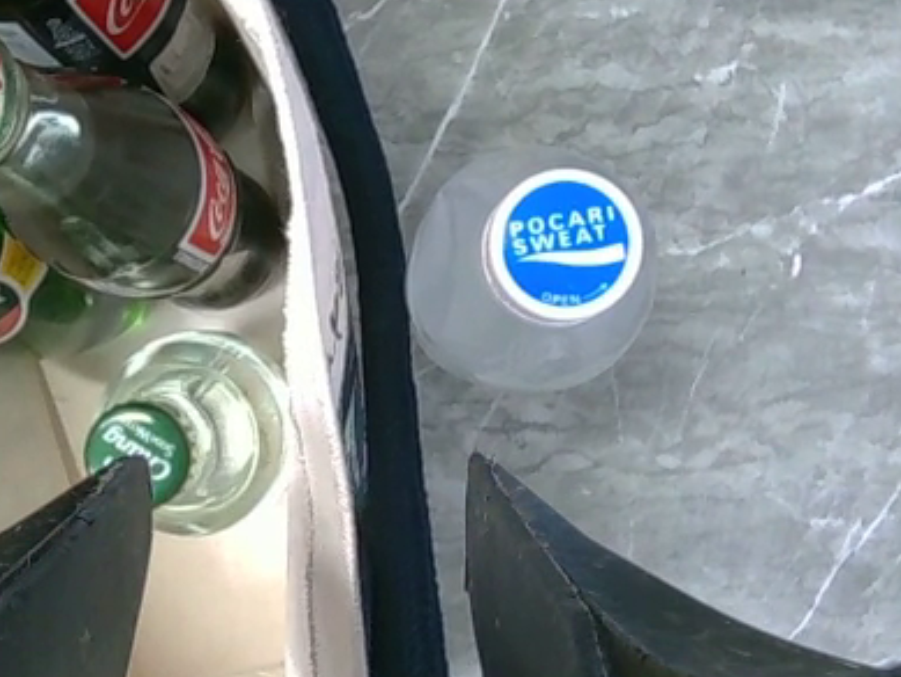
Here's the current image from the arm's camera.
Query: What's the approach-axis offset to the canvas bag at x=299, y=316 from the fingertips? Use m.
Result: 0.015
